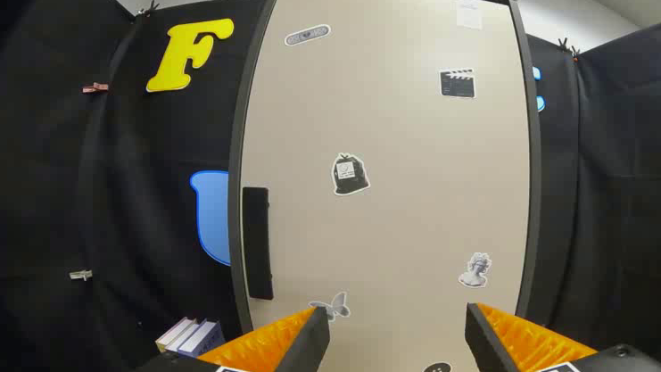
Question: Which one is more distant from the lens: the point at column 157, row 224 or the point at column 341, row 66?
Answer: the point at column 157, row 224

Question: What's the range from the camera to the point at column 495, row 241? A rough figure will do.
Answer: 286 mm

Question: Hey, which is nearer the camera, the point at column 189, row 291 or the point at column 491, row 284?
Answer: the point at column 491, row 284

Question: Distance of the point at column 190, row 198 from the lens? A rough figure will do.
Answer: 784 mm

